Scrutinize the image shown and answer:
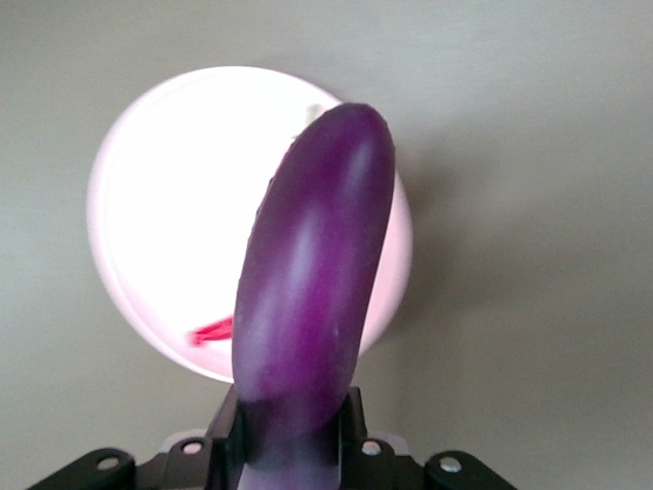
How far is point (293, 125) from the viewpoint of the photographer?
262mm

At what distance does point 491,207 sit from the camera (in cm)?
26.7

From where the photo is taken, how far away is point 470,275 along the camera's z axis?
0.918 ft

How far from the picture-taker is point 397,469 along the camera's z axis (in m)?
0.116

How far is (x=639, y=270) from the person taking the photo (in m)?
0.261

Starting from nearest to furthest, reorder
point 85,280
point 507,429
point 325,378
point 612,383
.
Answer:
point 325,378 < point 612,383 < point 507,429 < point 85,280

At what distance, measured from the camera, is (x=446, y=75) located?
253 mm

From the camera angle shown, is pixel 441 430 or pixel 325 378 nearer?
pixel 325 378

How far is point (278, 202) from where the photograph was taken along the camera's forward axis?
0.126m

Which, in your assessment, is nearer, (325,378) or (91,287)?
(325,378)

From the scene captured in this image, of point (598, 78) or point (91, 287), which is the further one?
point (91, 287)

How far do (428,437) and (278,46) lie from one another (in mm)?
272

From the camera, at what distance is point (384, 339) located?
301 mm

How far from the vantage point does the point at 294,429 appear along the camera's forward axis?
5.18 inches

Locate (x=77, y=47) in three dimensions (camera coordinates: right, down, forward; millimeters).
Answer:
(-160, -127, 287)

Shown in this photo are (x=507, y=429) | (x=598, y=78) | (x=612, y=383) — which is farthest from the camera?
(x=507, y=429)

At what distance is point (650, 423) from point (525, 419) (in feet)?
0.237

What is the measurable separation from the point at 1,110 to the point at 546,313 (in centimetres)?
38.3

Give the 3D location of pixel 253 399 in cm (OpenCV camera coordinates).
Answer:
(-2.1, 4.5, 13.3)

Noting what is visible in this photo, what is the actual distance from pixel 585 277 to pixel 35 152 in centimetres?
36.6

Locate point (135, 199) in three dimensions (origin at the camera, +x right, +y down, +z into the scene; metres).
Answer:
(-0.124, -0.029, 0.294)

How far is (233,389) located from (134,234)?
0.183 metres

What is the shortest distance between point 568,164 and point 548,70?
2.06 inches
